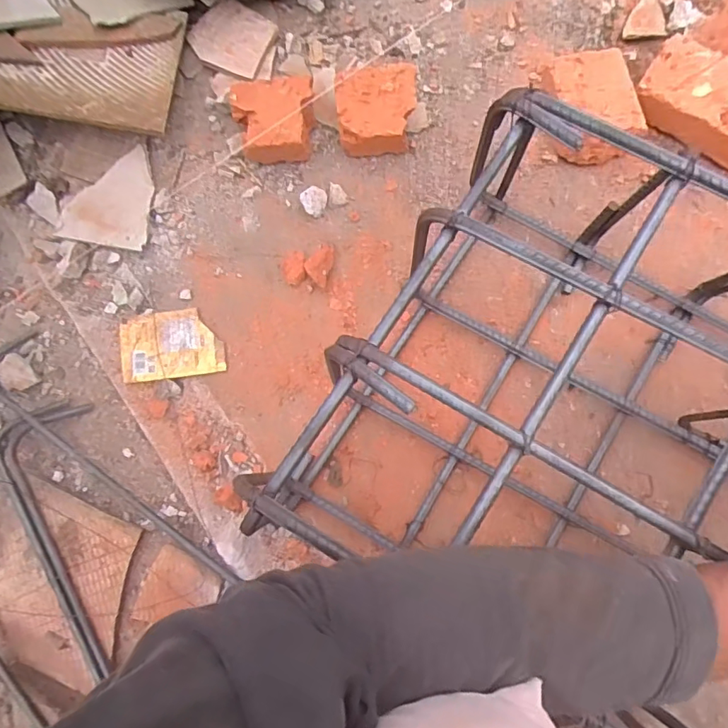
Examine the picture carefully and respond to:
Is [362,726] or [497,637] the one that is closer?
[362,726]

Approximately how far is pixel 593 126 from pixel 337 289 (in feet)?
0.93

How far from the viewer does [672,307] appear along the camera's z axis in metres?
0.54

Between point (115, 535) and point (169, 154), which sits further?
point (169, 154)

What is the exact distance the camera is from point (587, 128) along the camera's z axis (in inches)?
14.71

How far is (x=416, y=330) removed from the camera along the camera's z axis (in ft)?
1.82

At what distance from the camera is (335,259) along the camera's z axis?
1.847 ft

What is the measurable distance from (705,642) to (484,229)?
0.858 feet

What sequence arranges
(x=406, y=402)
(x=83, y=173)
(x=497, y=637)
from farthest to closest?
(x=83, y=173)
(x=406, y=402)
(x=497, y=637)

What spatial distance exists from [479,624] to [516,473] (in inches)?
12.43

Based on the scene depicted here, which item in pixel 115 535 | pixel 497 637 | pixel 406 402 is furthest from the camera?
pixel 115 535

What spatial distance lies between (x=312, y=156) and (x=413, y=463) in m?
0.35

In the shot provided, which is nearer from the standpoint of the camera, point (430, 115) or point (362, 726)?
point (362, 726)

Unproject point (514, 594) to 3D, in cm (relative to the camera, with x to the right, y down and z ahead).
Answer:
(7.1, 10.9, 24.9)

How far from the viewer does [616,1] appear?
2.006 ft

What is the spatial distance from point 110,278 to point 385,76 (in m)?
0.36

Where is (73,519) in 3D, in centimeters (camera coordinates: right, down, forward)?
(-28.0, 15.0, 50.9)

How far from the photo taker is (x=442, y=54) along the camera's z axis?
610mm

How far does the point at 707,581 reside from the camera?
0.842 feet

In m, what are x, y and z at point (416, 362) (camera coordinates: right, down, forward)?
(0.055, -0.002, 0.550)

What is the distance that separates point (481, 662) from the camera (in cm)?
23.0

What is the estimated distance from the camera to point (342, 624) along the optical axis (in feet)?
0.73

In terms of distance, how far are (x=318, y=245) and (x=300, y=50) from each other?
23.9 centimetres
